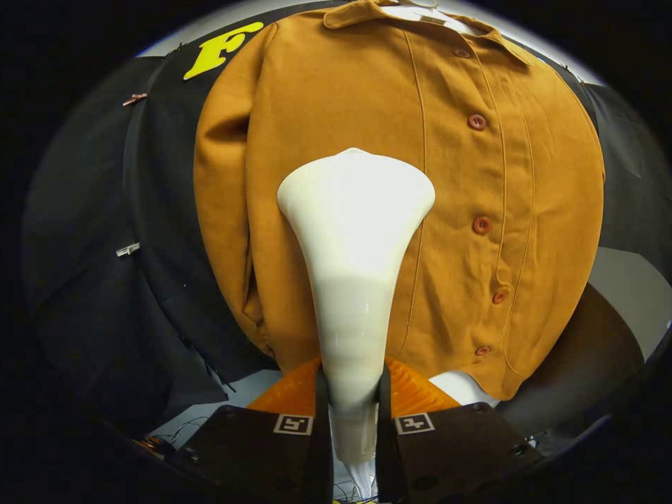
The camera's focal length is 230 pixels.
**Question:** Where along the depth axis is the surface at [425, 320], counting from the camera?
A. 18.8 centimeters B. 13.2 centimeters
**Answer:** A

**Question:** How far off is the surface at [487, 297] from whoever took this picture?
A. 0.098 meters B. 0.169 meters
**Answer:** B

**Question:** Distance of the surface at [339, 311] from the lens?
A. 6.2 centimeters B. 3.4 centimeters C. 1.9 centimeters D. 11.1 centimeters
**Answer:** D

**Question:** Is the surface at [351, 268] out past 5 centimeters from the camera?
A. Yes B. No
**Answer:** A

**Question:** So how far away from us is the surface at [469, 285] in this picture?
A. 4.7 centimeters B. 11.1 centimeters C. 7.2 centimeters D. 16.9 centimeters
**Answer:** D

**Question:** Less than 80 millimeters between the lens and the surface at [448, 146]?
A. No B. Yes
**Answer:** A

